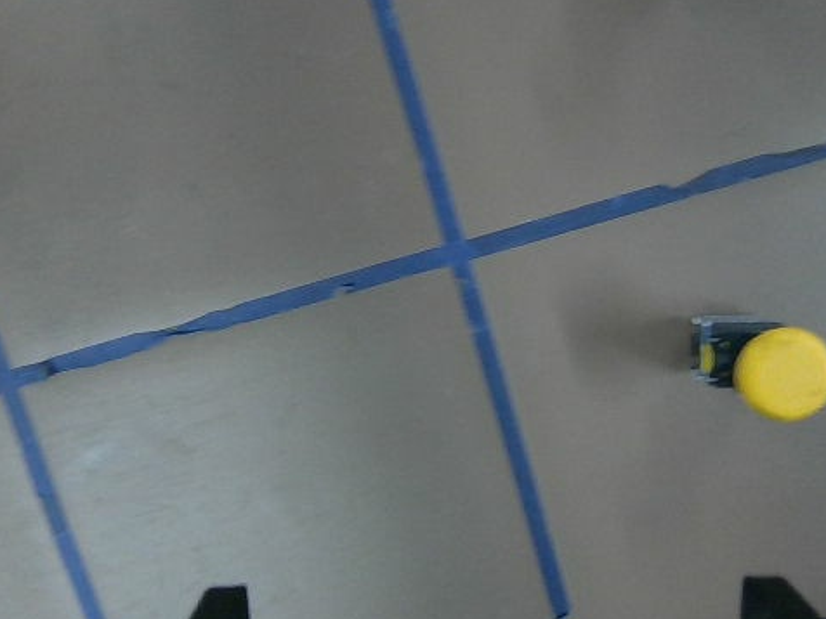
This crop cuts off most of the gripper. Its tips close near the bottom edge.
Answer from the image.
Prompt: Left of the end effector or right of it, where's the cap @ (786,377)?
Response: From the hand's current position, the cap @ (786,377) is to the right.

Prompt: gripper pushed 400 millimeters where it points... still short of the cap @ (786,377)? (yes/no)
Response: no

